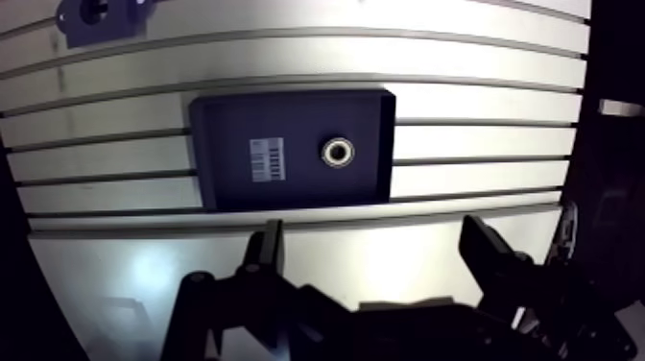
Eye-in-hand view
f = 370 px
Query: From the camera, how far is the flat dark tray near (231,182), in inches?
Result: 16 inches
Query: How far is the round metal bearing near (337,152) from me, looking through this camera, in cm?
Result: 40 centimetres
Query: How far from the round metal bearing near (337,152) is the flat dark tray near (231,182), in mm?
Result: 123 millimetres
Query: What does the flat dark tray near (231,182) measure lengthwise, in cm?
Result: 21 centimetres
